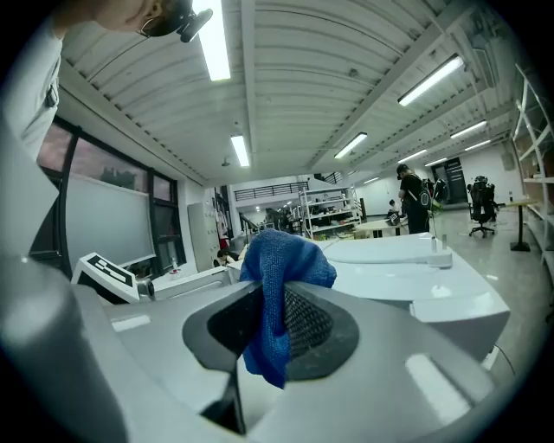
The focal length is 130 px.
**Question:** What distance separates the point at (286, 271) from the camera? Answer in m.
**Answer:** 0.10 m

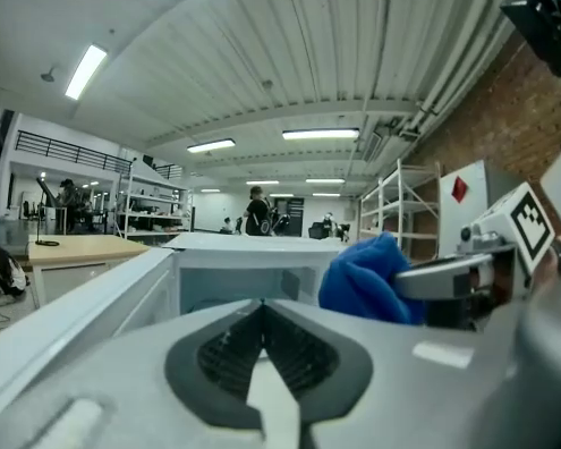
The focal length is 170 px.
**Question:** What distance separates the point at (299, 150) from the camera? Answer in m.
**Answer:** 3.72 m

